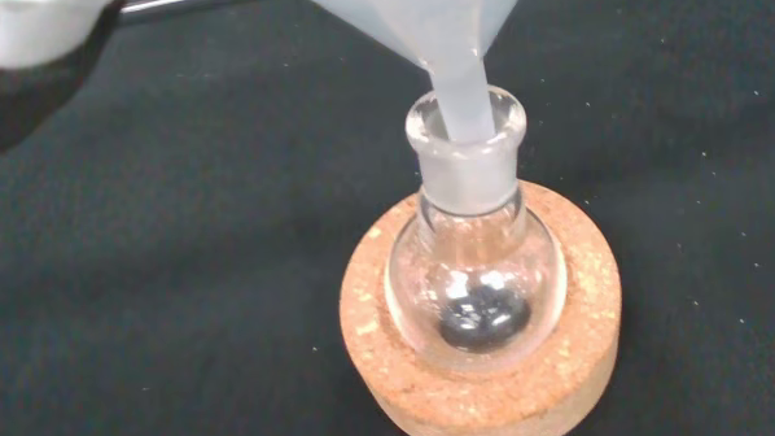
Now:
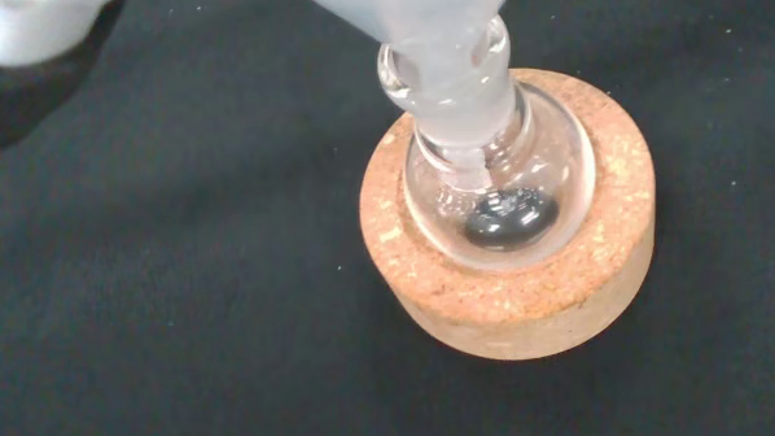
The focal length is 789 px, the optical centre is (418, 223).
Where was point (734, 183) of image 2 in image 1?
[696, 303]
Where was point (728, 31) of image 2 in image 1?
[704, 155]
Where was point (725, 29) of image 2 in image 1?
[700, 152]
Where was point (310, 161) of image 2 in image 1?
[297, 239]
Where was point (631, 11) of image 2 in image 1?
[614, 125]
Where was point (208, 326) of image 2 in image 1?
[181, 395]
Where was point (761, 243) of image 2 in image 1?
[718, 365]
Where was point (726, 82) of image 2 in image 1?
[697, 204]
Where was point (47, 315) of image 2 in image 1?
[24, 369]
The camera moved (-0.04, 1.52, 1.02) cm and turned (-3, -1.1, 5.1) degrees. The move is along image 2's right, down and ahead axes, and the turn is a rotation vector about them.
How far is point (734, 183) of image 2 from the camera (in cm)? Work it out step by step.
Same point in image 1: (696, 303)
Lens distortion: small
Without the rotation = (696, 303) rotated by (3, 1.1, -5.1) degrees = (716, 236)
Shift in y = 236 - 183 = 53 px
Pixels from centre = 236 - 223 = 13 px
Depth = (focal length * move down - pixels from centre * move ahead) / shift = (789 * 1.52 - 13 * 1.02) / 53 = (1199.28 - 13.26) / 53 = 1186.02 / 53 = 22.4 cm
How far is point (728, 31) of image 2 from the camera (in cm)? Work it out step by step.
Same point in image 1: (704, 155)
Lens distortion: small
Without the rotation = (704, 155) rotated by (3, 1.1, -5.1) degrees = (714, 86)
Shift in y = 86 - 31 = 55 px
Pixels from centre = 86 - 223 = -137 px
Depth = (focal length * move down - pixels from centre * move ahead) / shift = (789 * 1.52 - (-137) * 1.02) / 55 = (1199.28 - (-139.74)) / 55 = 1339.02 / 55 = 24.3 cm
